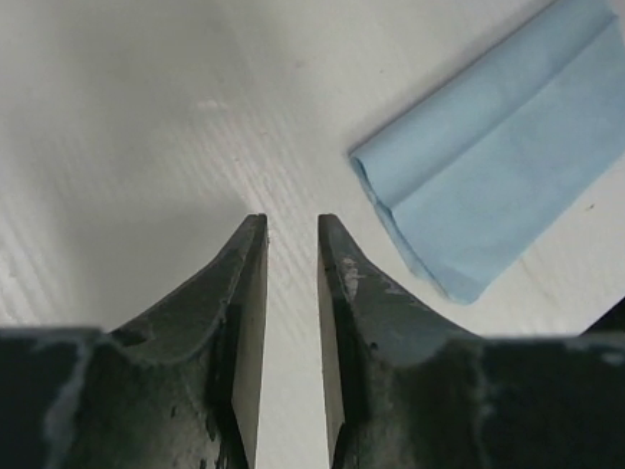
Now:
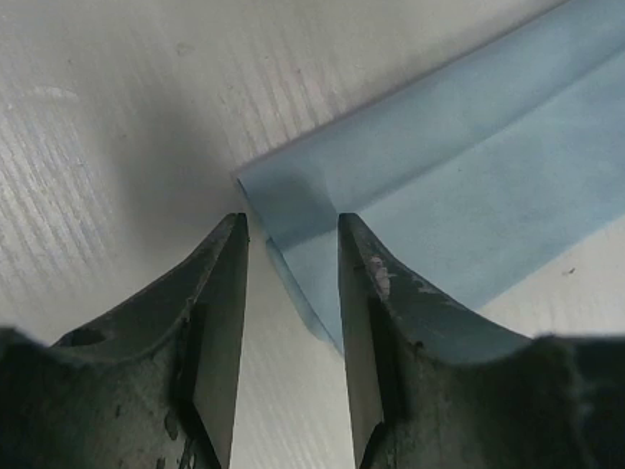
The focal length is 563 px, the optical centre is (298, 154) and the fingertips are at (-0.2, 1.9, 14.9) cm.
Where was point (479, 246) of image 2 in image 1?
[522, 194]
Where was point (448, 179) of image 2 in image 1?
[494, 143]
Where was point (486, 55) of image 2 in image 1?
[506, 47]
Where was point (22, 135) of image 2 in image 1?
[192, 140]
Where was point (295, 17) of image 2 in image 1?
[374, 32]
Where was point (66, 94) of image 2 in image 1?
[220, 104]
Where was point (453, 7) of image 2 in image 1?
[479, 14]
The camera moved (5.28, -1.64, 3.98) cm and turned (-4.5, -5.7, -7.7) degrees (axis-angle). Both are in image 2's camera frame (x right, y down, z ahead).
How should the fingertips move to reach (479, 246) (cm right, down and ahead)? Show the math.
Match in image 1: (522, 194)
Lens distortion: small
Corrected for the turn = (522, 194) rotated by (4.5, 5.7, 7.7) degrees = (584, 185)
Shift in x = 584 - 479 = 105 px
Pixels from centre = 584 - 298 = 286 px
Depth = (focal length · move right - pixels from centre · move ahead) / shift = (563 · 5.28 - 286 · 3.98) / 105 = (2972.64 - 1138.28) / 105 = 1834.36 / 105 = 17.5 cm
Right of the camera = (x - centre x) · depth / focal length = (479 - 298) · 17.5 / 563 = 5.6 cm
Down from the camera = (y - centre y) · depth / focal length = (246 - 154) · 17.5 / 563 = 2.9 cm
Offset = (right, down, depth) - fingertips = (5.6, 2.9, 17.5) - (-0.2, 1.9, 14.9) = (5.8, 1.0, 2.6) cm
Between the fingers? no
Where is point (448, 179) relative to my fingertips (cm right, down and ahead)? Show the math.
Match in image 1: (494, 143)
Lens distortion: small
Corrected for the turn = (494, 143) rotated by (4.5, 5.7, 7.7) degrees = (563, 129)
Shift in x = 563 - 448 = 115 px
Pixels from centre = 563 - 298 = 265 px
Depth = (focal length · move right - pixels from centre · move ahead) / shift = (563 · 5.28 - 265 · 3.98) / 115 = (2972.64 - 1054.7) / 115 = 1917.94 / 115 = 16.7 cm
Right of the camera = (x - centre x) · depth / focal length = (448 - 298) · 16.7 / 563 = 4.4 cm
Down from the camera = (y - centre y) · depth / focal length = (179 - 154) · 16.7 / 563 = 0.7 cm
Offset = (right, down, depth) - fingertips = (4.4, 0.7, 16.7) - (-0.2, 1.9, 14.9) = (4.6, -1.2, 1.8) cm
Between the fingers? no
